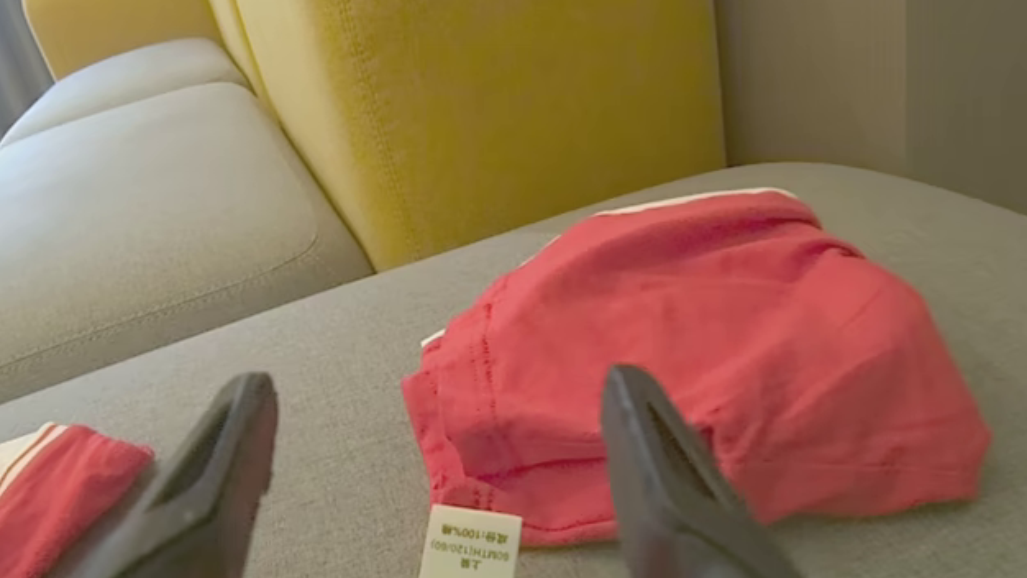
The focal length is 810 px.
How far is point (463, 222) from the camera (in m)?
0.64
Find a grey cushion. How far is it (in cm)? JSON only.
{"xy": [138, 227], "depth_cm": 76.1}
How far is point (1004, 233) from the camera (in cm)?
35.9
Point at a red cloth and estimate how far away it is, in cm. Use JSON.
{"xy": [699, 288], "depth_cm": 29.2}
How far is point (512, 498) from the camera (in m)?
0.26
